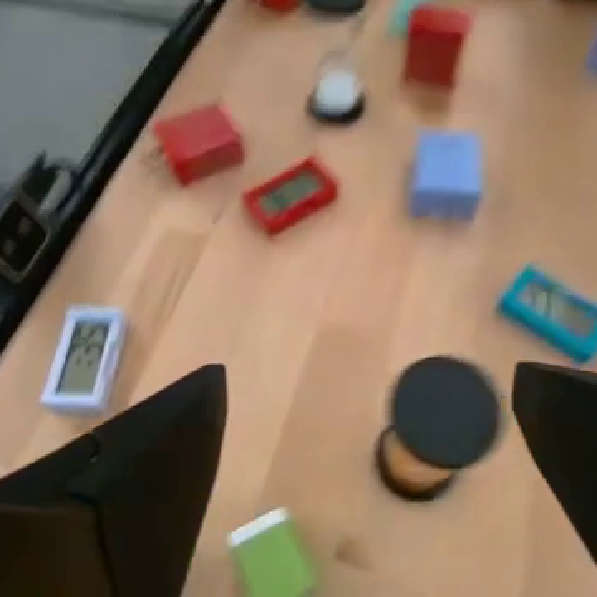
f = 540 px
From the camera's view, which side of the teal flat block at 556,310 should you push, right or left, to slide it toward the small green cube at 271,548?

right

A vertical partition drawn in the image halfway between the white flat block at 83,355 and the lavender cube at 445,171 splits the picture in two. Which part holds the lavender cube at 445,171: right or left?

right

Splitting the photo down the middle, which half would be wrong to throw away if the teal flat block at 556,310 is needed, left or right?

right

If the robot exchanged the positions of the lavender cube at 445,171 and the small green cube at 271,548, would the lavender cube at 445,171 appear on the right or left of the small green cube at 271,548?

left

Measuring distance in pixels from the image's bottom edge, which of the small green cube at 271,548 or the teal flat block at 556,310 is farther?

the teal flat block

